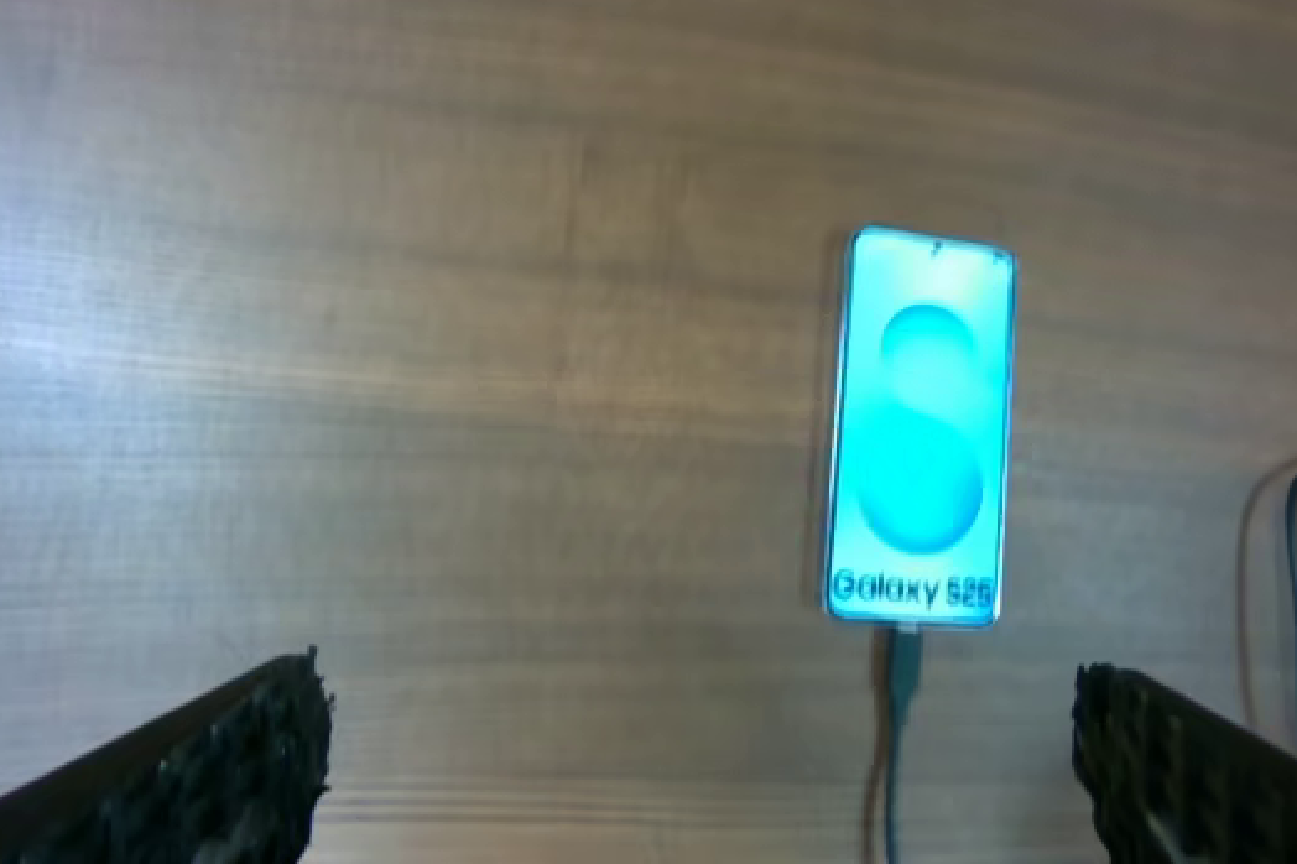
| the phone at x=917, y=483 major axis length | 6 in |
| depth reading for the phone at x=917, y=483 | 12 in |
